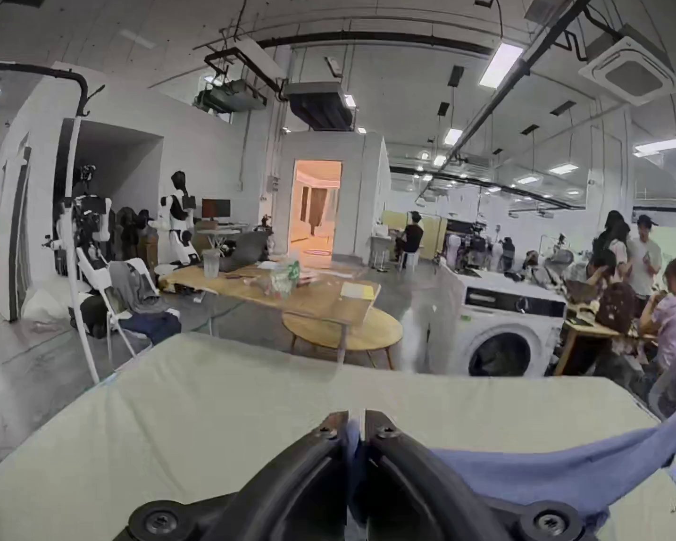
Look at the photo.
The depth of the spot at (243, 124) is 5.2 metres.
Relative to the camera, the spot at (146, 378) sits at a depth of 0.6 metres.
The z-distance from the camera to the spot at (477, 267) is 2.1 metres.
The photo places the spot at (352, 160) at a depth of 5.7 metres.
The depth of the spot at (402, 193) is 7.2 metres.
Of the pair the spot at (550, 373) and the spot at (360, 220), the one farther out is the spot at (360, 220).
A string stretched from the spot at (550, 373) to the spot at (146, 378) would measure 1.9 metres.
